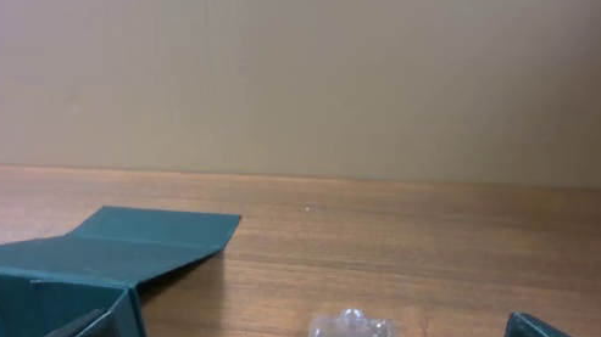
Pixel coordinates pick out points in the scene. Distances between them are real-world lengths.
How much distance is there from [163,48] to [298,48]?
0.200 metres

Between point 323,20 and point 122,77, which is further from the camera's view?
point 122,77

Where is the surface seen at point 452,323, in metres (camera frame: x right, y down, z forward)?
(0.138, 0.140, 0.346)

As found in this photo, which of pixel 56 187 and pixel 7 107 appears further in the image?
pixel 7 107

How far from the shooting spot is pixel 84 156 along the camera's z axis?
69.0cm

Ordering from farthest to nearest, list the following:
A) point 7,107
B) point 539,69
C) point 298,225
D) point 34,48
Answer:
point 7,107 > point 34,48 > point 539,69 > point 298,225

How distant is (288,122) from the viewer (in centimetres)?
62.0

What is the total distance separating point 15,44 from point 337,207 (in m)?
0.552

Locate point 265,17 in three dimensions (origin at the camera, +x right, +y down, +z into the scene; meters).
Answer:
(-0.049, -0.211, 0.564)

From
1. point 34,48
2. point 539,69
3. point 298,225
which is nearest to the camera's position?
point 298,225

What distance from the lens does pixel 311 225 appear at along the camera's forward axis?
0.507 metres

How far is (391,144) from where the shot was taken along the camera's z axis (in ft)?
2.013

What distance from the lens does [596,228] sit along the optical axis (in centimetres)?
49.0

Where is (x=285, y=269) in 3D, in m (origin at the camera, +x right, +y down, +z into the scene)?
(-0.015, 0.109, 0.423)

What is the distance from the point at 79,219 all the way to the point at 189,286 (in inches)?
9.11

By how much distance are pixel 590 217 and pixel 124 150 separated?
713 millimetres

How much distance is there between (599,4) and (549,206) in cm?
27.2

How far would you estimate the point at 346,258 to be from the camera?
0.440 metres

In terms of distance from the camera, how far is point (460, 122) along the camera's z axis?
0.586 meters

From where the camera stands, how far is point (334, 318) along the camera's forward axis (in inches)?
13.71

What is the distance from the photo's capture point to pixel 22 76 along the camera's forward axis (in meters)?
0.645

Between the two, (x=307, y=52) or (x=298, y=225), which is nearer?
(x=298, y=225)

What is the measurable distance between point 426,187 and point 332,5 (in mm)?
300
